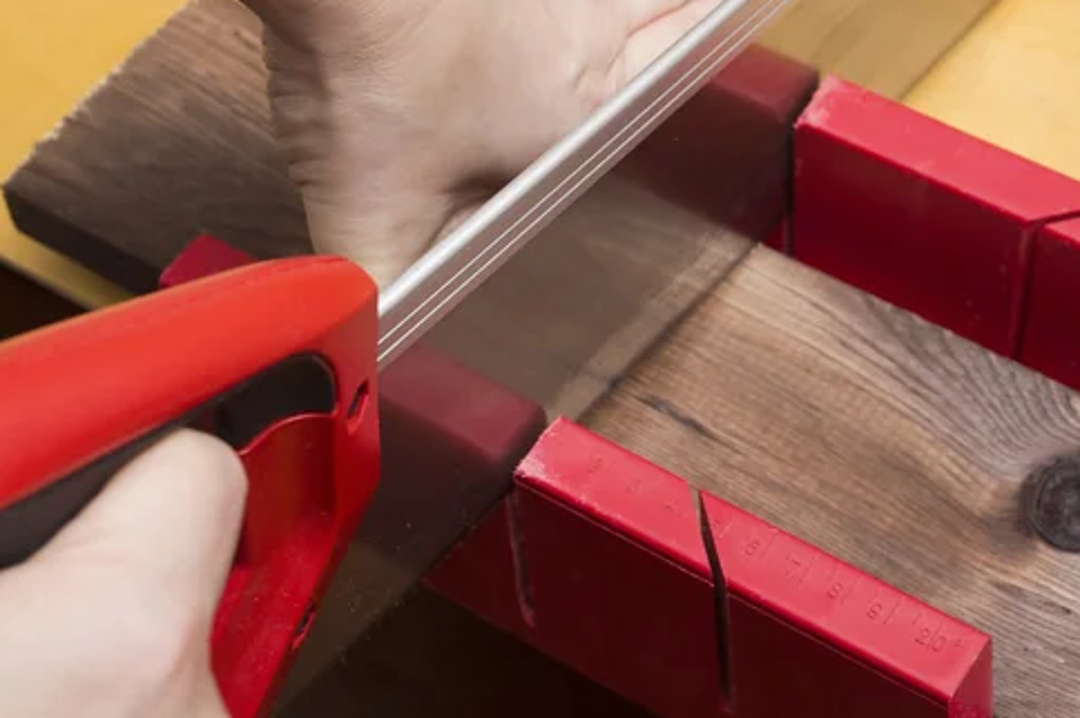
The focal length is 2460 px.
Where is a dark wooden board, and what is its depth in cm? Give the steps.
Pixel: (166, 157)
Endpoints: (56, 248), (264, 72)
Apparent span = √((264 − 56)² + (248 − 72)²) = 272 px
Actual span ≈ 7.1 cm
Depth = focal length × actual span / apparent span = 2460 × 7.1 / 272 = 64.2 cm
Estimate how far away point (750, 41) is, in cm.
57.9
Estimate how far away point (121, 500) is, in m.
0.419
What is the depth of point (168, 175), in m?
0.644
